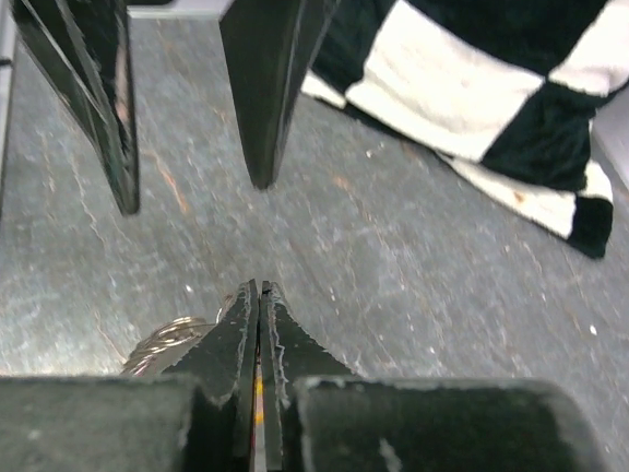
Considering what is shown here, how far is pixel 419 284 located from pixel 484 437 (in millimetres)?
448

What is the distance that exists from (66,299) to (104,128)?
286 mm

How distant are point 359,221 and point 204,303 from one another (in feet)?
0.592

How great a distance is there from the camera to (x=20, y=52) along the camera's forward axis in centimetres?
49.0

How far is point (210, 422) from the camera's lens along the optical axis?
0.136ft

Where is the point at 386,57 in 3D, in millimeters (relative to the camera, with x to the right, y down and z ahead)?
(74, -187, 506)

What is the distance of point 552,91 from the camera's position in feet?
1.548

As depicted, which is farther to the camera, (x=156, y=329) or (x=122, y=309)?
(x=122, y=309)

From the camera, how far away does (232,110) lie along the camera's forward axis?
0.522 meters

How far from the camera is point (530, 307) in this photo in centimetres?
49.0

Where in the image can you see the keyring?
[165, 341]

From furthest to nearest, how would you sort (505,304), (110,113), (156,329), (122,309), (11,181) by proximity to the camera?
(505,304) → (11,181) → (122,309) → (156,329) → (110,113)

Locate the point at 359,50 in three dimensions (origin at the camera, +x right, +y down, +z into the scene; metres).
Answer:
(0.048, -0.201, 0.521)

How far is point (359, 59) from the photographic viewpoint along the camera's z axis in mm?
526

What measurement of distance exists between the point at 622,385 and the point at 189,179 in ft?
1.503

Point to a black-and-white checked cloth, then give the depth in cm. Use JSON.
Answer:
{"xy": [482, 73], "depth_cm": 47.1}

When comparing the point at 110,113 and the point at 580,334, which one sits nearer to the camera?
the point at 110,113

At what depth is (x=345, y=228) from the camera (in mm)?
481

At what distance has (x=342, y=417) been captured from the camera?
0.032 m
